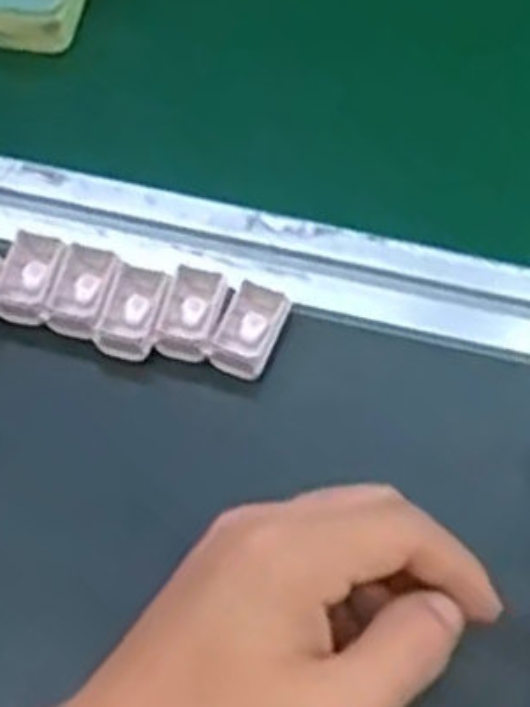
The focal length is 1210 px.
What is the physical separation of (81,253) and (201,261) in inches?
1.85

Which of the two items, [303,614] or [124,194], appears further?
[124,194]

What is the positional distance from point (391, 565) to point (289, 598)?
34mm

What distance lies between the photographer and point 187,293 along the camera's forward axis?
466 mm

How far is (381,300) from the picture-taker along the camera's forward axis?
1.557ft

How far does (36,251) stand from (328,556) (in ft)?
0.619

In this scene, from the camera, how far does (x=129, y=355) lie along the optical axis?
0.465 m

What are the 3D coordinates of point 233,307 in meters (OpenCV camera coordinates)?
(-0.012, -0.018, 0.464)

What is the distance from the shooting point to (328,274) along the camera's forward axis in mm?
483

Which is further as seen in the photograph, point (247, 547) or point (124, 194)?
point (124, 194)

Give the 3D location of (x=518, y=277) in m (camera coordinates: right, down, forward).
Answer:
(0.102, -0.031, 0.484)

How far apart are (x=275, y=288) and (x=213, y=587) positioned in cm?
15.1

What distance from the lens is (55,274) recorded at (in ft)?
1.544

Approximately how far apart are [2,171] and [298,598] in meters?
0.246

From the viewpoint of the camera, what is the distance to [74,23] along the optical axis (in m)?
0.552

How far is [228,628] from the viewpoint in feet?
1.130

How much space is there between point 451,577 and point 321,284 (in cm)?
14.4

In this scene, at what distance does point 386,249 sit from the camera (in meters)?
0.491

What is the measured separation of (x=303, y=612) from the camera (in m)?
0.352

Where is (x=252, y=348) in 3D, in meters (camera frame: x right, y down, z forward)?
(-0.005, -0.002, 0.460)
